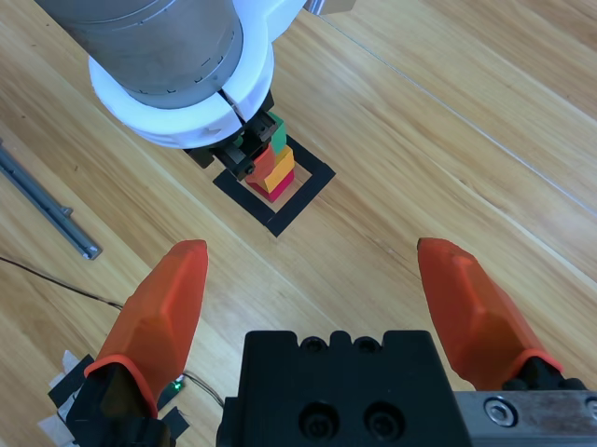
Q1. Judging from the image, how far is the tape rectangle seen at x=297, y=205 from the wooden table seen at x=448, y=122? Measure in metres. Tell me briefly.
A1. Looks like 0.208 m.

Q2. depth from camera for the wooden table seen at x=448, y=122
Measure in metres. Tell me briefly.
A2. 0.436 m.

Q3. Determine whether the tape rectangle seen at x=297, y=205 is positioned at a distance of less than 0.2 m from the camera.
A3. no

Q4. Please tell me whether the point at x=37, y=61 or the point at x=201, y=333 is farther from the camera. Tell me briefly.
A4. I'd go with the point at x=37, y=61.

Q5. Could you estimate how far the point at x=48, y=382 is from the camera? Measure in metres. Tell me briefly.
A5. Roughly 0.382 m from the viewpoint.

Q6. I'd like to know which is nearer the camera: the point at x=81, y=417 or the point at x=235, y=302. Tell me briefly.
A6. Should be the point at x=81, y=417.

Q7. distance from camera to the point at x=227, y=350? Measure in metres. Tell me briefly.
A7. Close to 0.385 m.

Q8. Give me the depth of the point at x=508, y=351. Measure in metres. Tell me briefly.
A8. Around 0.095 m.

